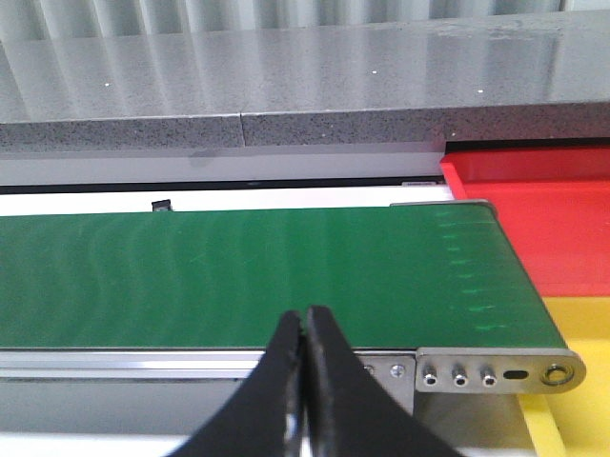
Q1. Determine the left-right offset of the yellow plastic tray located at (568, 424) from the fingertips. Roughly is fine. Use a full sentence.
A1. Relative to the jaws, the side-to-side position of the yellow plastic tray located at (568, 424) is 15 cm to the right.

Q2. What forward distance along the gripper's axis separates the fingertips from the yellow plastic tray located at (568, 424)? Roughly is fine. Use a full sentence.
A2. To be level with the yellow plastic tray located at (568, 424), the gripper must still advance 11 cm.

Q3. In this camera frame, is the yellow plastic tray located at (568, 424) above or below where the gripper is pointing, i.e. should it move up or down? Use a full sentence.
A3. To be aimed dead at the yellow plastic tray located at (568, 424), I should move in my camera view down.

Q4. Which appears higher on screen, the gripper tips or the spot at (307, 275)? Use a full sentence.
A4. The spot at (307, 275) is higher in the shot.

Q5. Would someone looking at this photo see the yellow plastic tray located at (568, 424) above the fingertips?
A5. No.

